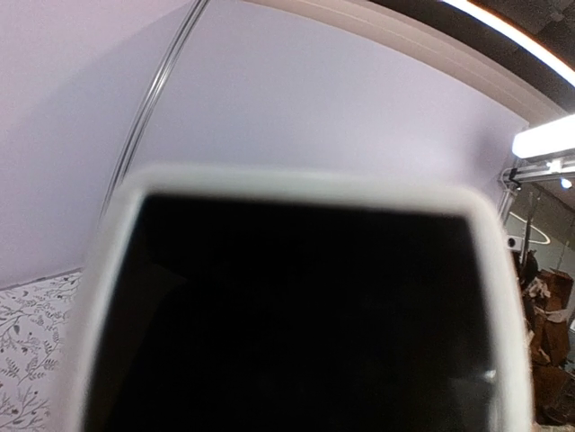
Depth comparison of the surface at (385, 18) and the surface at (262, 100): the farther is the surface at (385, 18).
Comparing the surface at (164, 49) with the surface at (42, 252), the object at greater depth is the surface at (164, 49).
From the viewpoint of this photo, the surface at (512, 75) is 175.0 cm away.
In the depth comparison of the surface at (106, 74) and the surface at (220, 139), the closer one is the surface at (106, 74).
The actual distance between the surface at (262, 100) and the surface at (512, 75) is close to 219.2 cm.
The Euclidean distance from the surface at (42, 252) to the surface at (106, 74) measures 47.3 cm.
